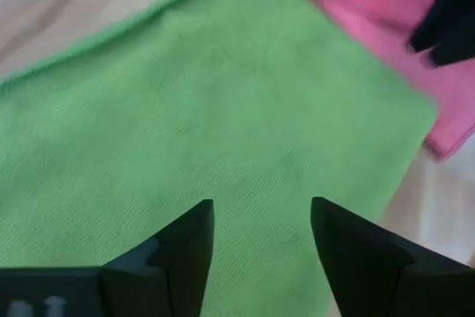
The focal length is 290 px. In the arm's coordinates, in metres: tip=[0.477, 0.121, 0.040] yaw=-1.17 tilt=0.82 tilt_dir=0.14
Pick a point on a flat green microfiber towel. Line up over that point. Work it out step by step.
Flat green microfiber towel: at (171, 132)
Spot straight below the gripper: (233, 232)
Error right in the picture ~ -0.035 m
Error up in the picture ~ 0.051 m
Picture right, in the arm's axes = (cos(yaw), sin(yaw)) = (cos(-1.17), sin(-1.17)) = (0.390, -0.921)
Picture up, in the arm's axes = (-sin(yaw), cos(yaw)) = (0.921, 0.390)
Move = error right * picture right + error up * picture up = -0.035 * (0.390, -0.921) + 0.051 * (0.921, 0.390) = (0.033, 0.052) m
Goal = tip + move = (0.477, 0.121) + (0.033, 0.052) = (0.510, 0.173) m
Distance to move = sqrt(0.033**2 + 0.052**2) = 0.062 m
Lined up already (within 0.02 m)? 0.062 >= 0.02, so no
